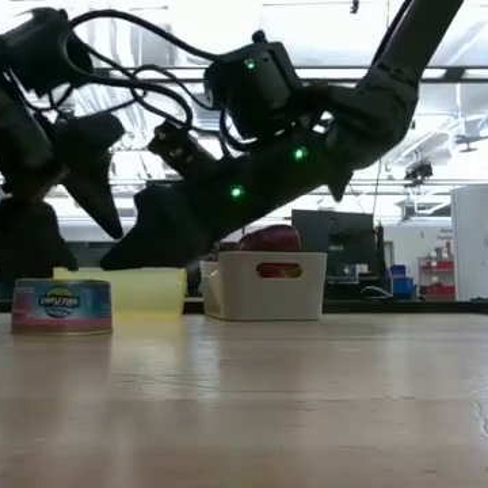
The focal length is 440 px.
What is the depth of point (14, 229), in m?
0.43
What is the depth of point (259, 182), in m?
0.36
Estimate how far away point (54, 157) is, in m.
0.37
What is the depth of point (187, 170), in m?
0.37
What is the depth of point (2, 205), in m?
0.44
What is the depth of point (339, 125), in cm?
35.8
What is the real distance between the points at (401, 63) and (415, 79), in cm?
1.8
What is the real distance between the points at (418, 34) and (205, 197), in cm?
22.5
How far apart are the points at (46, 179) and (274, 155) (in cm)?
21.5
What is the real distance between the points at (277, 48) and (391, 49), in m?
0.09
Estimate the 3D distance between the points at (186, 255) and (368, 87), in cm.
19.3
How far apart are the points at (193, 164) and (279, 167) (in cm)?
7.2
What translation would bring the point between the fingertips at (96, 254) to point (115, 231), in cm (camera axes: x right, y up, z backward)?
2.3, 2.2, 2.7
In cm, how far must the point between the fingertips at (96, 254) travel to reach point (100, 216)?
5.4
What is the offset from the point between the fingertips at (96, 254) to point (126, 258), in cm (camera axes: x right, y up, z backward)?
3.7, -0.2, 5.3
